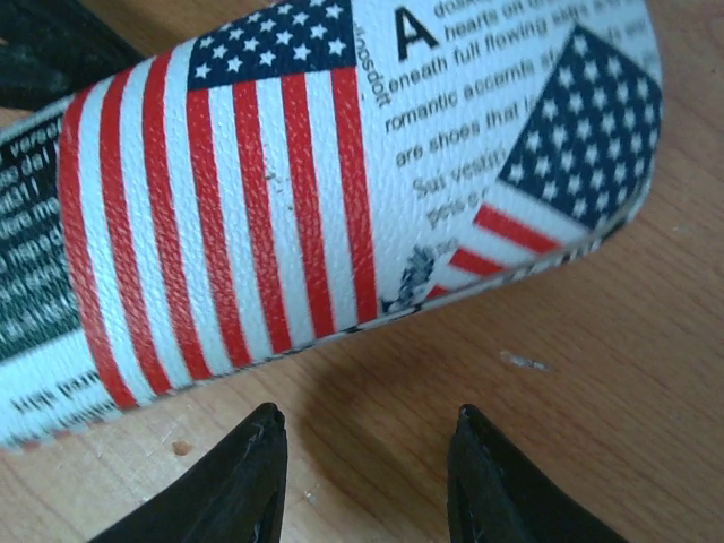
Tell me which of pixel 114,78 and pixel 344,377 sits nearer to the lens. Reply in plain English.
pixel 114,78
Distance of pixel 386,54 from camera < 0.03 m? Yes or no?
no
Depth of pixel 572,229 from the viewer? Reply in plain English.
The camera is 0.077 m from pixel 572,229.
How far from the camera would you say pixel 584,201 is? Reply in plain English.
Depth: 0.075 m.
